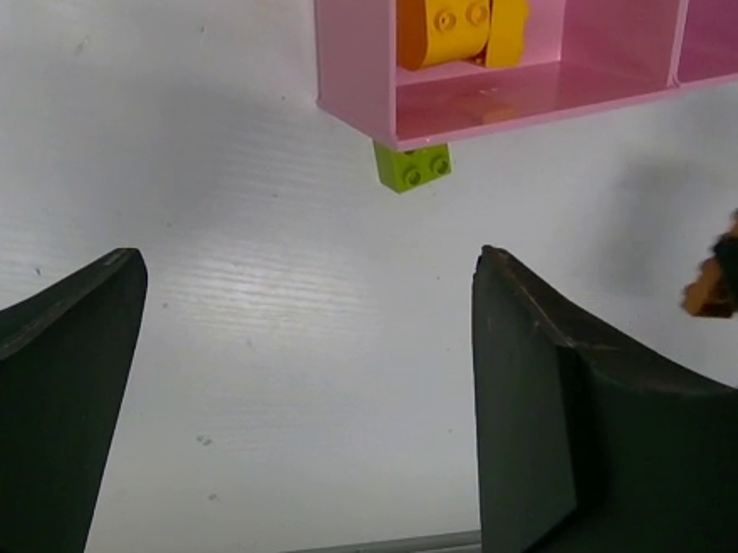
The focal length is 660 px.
**Which half of the picture (right or left) would you mask so that the brown lego near (708, 300) stays visible?**
left

**On a slide of this picture viewed from its printed side, which way from the brown lego near (708, 300) is the lime green lego near (403, 170), right or left?**
left

